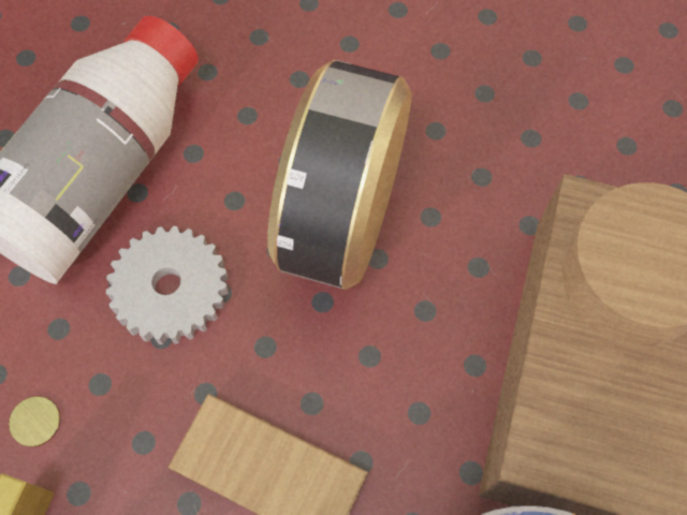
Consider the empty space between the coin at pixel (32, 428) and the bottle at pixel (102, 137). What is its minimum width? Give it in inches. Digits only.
1.8
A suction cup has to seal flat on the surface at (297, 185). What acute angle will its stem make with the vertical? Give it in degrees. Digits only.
35
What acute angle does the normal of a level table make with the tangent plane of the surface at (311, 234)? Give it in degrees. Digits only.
30
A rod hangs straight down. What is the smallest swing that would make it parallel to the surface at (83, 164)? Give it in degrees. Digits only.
52
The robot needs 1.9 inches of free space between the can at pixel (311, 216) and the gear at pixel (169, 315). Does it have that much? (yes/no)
No.
